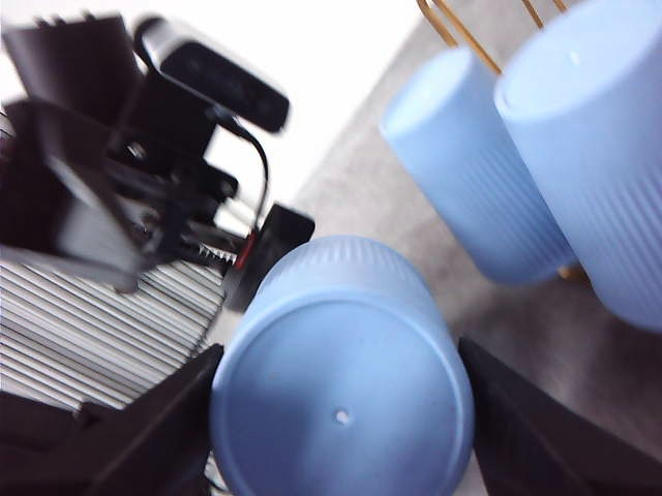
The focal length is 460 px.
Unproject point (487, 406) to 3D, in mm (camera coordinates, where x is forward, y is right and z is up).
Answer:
(98, 31, -34)

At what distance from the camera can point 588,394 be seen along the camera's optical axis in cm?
23.9

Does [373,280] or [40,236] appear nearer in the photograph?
[373,280]

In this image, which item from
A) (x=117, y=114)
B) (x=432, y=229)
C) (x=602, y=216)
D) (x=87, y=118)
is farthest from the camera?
(x=432, y=229)

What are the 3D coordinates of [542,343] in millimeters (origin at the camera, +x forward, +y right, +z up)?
(277, 120, -58)

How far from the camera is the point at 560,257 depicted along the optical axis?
0.794 feet

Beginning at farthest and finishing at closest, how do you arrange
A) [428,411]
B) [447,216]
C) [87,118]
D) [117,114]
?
1. [447,216]
2. [117,114]
3. [87,118]
4. [428,411]

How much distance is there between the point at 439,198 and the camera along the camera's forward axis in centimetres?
24.4

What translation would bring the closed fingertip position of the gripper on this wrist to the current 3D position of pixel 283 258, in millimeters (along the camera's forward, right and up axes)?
(21, -18, 26)

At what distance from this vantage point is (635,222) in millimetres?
156

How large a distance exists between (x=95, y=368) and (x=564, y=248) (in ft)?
3.327

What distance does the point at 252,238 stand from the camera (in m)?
0.271

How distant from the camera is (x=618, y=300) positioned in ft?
0.625

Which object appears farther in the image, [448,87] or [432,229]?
[432,229]

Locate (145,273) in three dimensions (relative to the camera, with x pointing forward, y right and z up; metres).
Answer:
(0.229, -0.095, -0.013)

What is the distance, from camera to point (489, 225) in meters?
0.237

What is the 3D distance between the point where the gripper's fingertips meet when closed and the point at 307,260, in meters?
0.027

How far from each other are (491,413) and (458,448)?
11 millimetres

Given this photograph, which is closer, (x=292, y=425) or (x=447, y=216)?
(x=292, y=425)

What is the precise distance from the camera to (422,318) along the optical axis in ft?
0.326

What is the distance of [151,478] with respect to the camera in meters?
0.084

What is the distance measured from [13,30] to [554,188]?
0.774ft

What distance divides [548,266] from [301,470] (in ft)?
0.627

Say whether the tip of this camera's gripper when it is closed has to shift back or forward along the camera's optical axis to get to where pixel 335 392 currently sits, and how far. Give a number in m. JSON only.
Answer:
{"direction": "back", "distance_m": 0.021}

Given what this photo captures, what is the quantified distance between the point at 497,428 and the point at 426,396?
15 mm

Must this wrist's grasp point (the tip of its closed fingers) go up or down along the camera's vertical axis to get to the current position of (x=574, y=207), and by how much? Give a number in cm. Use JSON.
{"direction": "up", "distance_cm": 4.4}

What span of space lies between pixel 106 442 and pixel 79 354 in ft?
3.443
